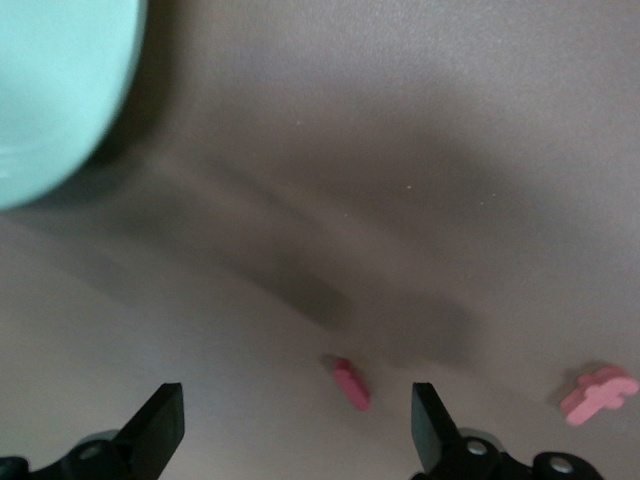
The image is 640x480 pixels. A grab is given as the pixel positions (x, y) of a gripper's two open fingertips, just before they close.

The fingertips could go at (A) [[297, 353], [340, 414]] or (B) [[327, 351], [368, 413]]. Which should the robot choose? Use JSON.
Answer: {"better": "B", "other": "misses"}

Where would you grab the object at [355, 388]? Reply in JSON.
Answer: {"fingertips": [[326, 391], [379, 372]]}

